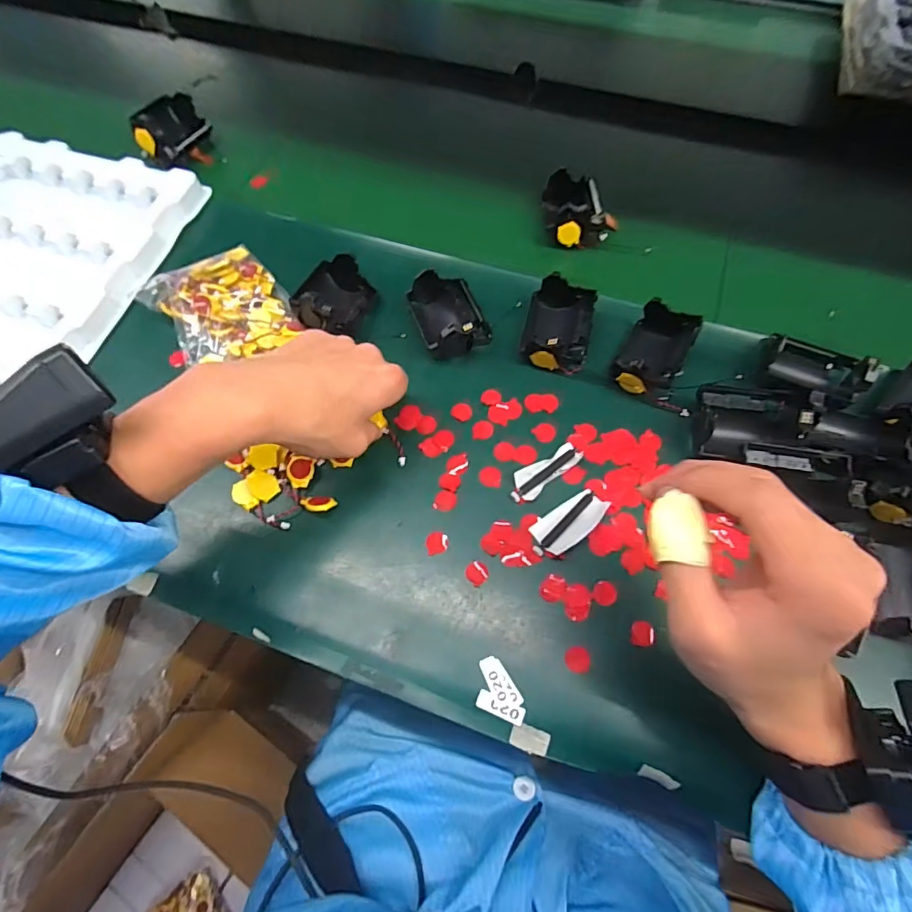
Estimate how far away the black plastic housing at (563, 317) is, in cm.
42.1
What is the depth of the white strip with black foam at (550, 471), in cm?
38.0
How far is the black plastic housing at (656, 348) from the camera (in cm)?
40.7
